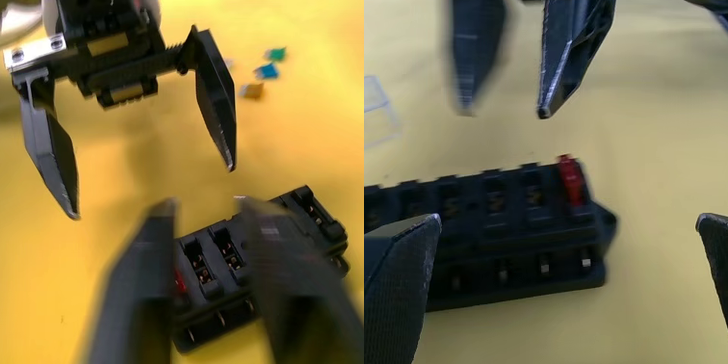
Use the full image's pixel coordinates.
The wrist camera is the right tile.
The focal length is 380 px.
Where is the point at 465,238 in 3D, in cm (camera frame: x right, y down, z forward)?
(-2.8, 2.0, 13.1)

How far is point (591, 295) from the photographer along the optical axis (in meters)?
0.14

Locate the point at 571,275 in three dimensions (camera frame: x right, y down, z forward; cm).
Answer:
(0.9, 3.4, 13.8)

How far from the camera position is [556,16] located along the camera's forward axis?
0.385ft

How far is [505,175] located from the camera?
14.9cm

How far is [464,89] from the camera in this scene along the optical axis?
0.13 meters

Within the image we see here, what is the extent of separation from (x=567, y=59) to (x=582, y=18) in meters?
0.01

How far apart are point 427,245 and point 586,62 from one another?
0.08m

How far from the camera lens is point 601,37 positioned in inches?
5.23

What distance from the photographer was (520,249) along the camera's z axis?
0.13 meters

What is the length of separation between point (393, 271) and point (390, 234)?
0.033ft

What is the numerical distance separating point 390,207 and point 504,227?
0.156ft

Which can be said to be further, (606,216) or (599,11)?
(606,216)

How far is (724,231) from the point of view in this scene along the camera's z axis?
0.09 metres

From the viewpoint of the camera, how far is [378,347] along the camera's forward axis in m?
0.06
